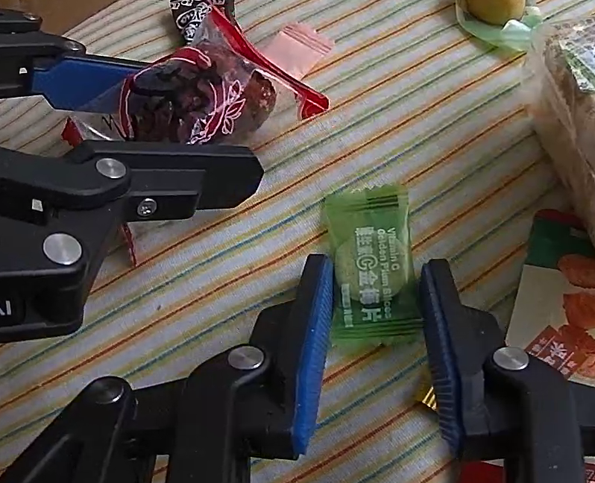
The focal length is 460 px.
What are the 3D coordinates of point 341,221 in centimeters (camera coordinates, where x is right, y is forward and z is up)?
(1.3, 13.2, 0.6)

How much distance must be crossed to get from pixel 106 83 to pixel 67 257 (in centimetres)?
8.2

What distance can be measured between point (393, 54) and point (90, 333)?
0.14 metres

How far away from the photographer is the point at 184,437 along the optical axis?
0.07 metres

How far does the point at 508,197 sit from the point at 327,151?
59 millimetres

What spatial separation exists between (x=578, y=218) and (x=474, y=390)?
0.08 m

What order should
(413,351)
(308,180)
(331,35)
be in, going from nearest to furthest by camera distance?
(413,351)
(308,180)
(331,35)

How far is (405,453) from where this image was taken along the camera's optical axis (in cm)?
10.8

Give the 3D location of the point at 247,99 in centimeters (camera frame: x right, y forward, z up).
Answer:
(-1.5, 12.5, 4.0)

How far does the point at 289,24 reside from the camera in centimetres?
16.4

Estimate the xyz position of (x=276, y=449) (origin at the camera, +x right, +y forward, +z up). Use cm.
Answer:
(-0.5, 7.5, -3.7)

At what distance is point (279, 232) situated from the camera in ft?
0.44

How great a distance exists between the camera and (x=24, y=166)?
79 millimetres

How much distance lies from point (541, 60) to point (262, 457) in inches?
5.06

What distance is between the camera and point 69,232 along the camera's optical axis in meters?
0.08

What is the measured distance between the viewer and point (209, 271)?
0.434 ft

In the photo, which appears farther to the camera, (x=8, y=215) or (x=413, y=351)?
(x=413, y=351)

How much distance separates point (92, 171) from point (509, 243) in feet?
0.37

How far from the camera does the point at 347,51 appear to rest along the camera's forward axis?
0.16 metres

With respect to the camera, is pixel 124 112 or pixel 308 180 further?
pixel 308 180

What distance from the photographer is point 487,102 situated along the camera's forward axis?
0.467ft

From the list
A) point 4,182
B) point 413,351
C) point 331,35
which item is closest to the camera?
point 4,182

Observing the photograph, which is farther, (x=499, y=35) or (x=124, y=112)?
(x=499, y=35)
